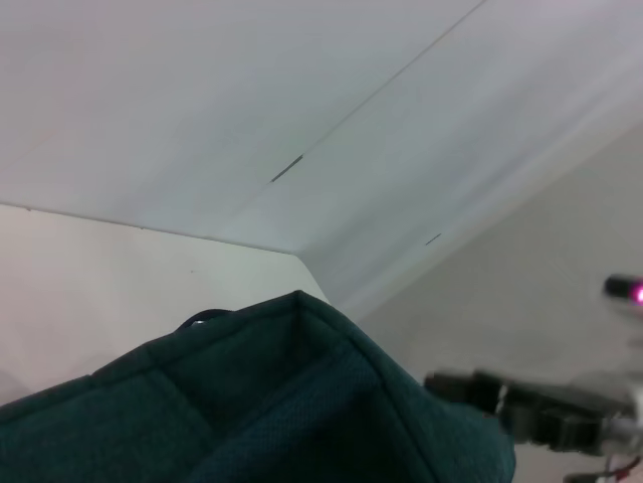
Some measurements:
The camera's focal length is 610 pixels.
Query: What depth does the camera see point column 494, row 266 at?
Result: Maybe 1549 millimeters.
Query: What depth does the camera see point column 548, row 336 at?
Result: Maybe 1526 millimeters.
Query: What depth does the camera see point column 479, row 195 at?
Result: Maybe 1223 millimeters.
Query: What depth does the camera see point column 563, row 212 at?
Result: Maybe 1502 millimeters.
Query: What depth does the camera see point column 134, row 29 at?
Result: Maybe 374 millimeters.
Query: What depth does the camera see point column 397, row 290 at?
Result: Maybe 1587 millimeters.
